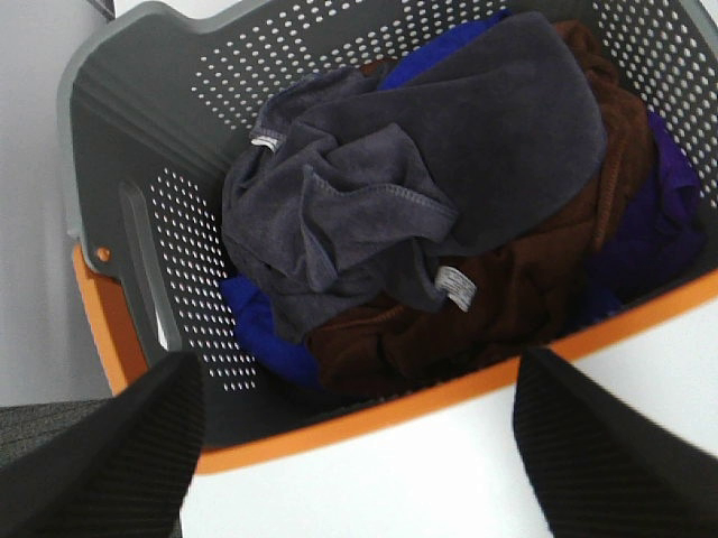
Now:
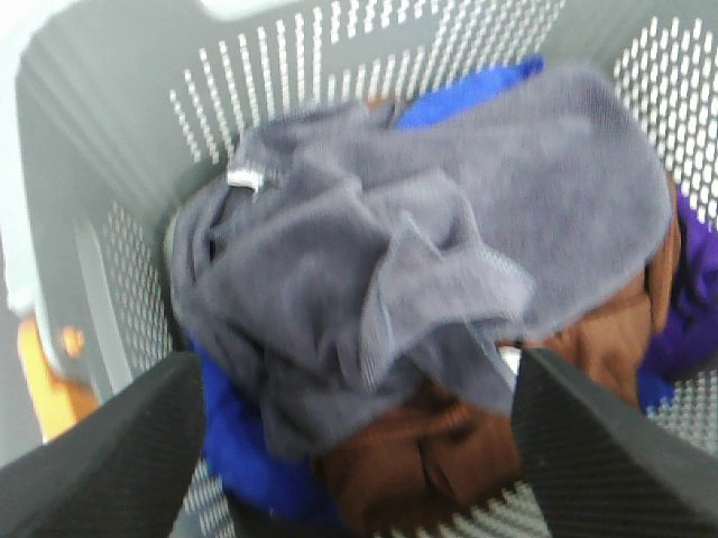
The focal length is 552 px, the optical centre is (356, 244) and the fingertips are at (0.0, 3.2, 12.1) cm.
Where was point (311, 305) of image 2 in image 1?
[292, 234]
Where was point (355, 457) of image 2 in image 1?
[325, 341]
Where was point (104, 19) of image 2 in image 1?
[125, 49]
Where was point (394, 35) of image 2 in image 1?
[359, 12]
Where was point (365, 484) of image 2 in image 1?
[330, 360]
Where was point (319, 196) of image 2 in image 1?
[295, 155]
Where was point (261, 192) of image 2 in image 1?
[277, 150]
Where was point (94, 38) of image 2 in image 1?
[122, 62]
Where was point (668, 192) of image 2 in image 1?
[601, 124]
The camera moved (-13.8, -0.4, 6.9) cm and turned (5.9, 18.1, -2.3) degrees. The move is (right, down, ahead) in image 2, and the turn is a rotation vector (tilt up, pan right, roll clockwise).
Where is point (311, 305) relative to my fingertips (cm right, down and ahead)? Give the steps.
Match in image 1: (292, 234)
Lens distortion: small
With the camera's turn undone = (292, 234) rotated by (-5.9, -18.1, 2.3) degrees = (101, 287)
Shift in x = 101 - 311 = -210 px
Pixels from centre = 101 - 356 = -255 px
Depth = (focal length * move right - pixels from centre * move ahead) / shift = (552 * (-13.8) - (-255) * 6.9) / (-210) = (-7617.6 - (-1759.5)) / (-210) = -5858.1 / (-210) = 27.9 cm
Right of the camera = (x - centre x) * depth / focal length = (311 - 356) * 27.9 / 552 = -2.3 cm
Down from the camera = (y - centre y) * depth / focal length = (305 - 244) * 27.9 / 552 = 3.1 cm
Offset = (right, down, depth) - fingertips = (-2.3, 3.1, 27.9) - (0.0, 3.2, 12.1) = (-2.3, -0.1, 15.8) cm
Between the fingers? no
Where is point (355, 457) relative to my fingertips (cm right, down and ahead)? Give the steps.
Match in image 1: (325, 341)
Lens distortion: small
With the camera's turn undone = (325, 341) rotated by (-5.9, -18.1, 2.3) degrees = (132, 406)
Shift in x = 132 - 355 = -223 px
Pixels from centre = 132 - 356 = -224 px
Depth = (focal length * move right - pixels from centre * move ahead) / shift = (552 * (-13.8) - (-224) * 6.9) / (-223) = (-7617.6 - (-1545.6)) / (-223) = -6072 / (-223) = 27.2 cm
Right of the camera = (x - centre x) * depth / focal length = (355 - 356) * 27.2 / 552 = 0.0 cm
Down from the camera = (y - centre y) * depth / focal length = (457 - 244) * 27.2 / 552 = 10.5 cm
Offset = (right, down, depth) - fingertips = (0.0, 10.5, 27.2) - (0.0, 3.2, 12.1) = (0.0, 7.3, 15.1) cm
Between the fingers? no
